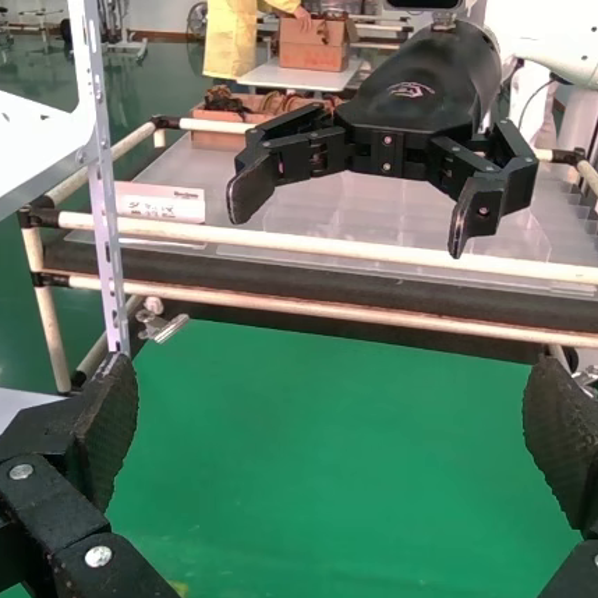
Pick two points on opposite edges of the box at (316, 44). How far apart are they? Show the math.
Real size ≈ 38.3 cm
Opposite edges: (280, 43), (348, 46)
Apparent size = √((348 − 280)² + (46 − 43)²) = 68 px
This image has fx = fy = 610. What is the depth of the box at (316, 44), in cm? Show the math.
Depth = focal length × real size ÷ apparent size = 610 × 38.3 ÷ 68 = 343.6 cm
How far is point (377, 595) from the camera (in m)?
0.52
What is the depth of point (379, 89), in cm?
33.7
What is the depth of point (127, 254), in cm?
106.6
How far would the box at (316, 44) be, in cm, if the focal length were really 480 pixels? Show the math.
Depth = focal length × real size ÷ apparent size = 480 × 38.3 ÷ 68 = 270.4 cm
